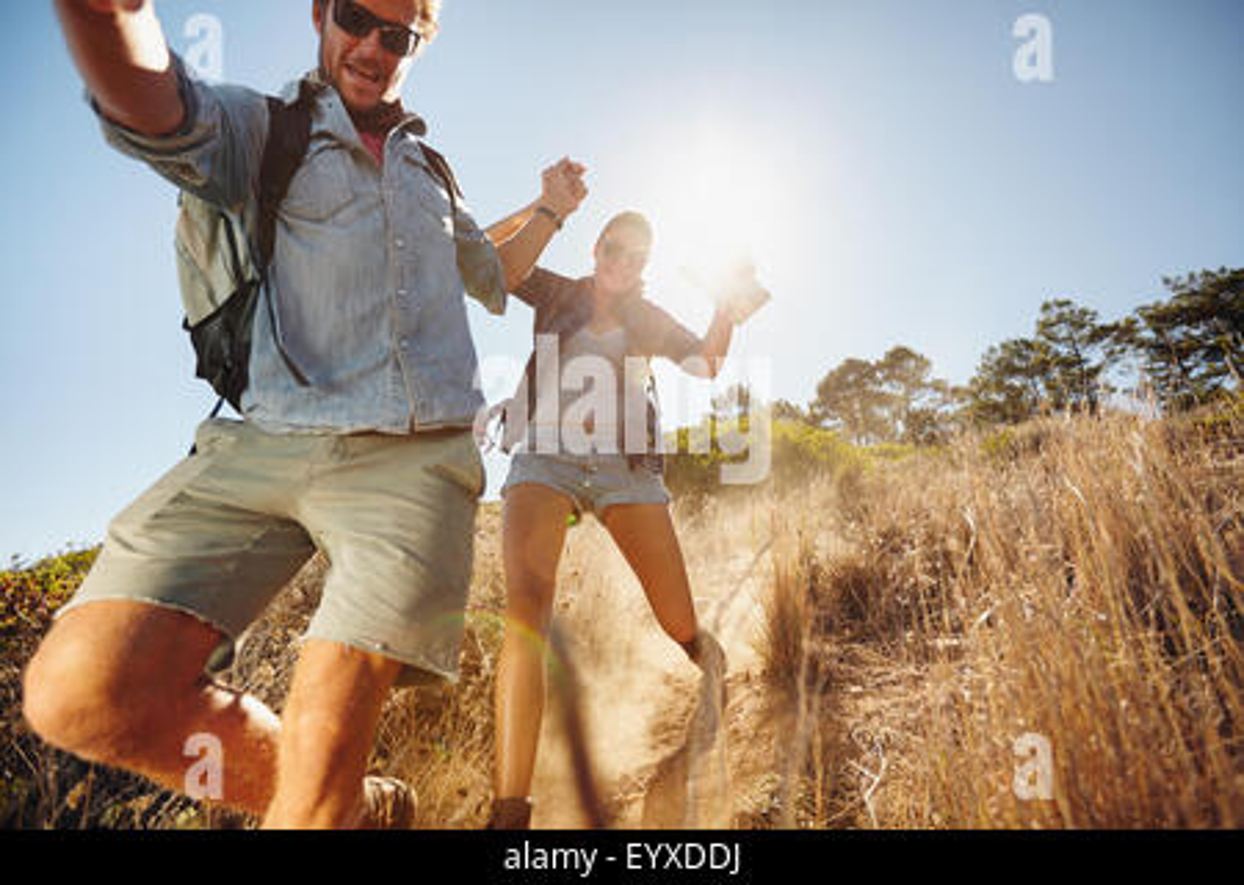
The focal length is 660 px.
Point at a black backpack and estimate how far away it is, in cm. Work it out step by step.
Position in the image: (239, 275)
Opposite edges: (211, 416), (316, 87)
Apparent size = sqrt((316 - 211)^2 + (416 - 87)^2) = 345 px
Actual size ≈ 46.1 cm
Depth = focal length * actual size / apparent size = 660 * 46.1 / 345 = 88.2 cm
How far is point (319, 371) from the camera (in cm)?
87.1
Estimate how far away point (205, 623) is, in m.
0.794
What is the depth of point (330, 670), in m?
0.729
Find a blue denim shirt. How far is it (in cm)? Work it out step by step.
Position in the image: (344, 266)
Opposite edges: (178, 59), (463, 427)
Apparent size = sqrt((463 - 178)^2 + (427 - 59)^2) = 465 px
Actual size ≈ 63.1 cm
Depth = focal length * actual size / apparent size = 660 * 63.1 / 465 = 89.6 cm
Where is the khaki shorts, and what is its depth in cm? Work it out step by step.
Position in the image: (299, 515)
Opposite edges: (111, 532), (471, 543)
Apparent size = sqrt((471 - 111)^2 + (543 - 532)^2) = 360 px
Actual size ≈ 44.6 cm
Depth = focal length * actual size / apparent size = 660 * 44.6 / 360 = 81.8 cm
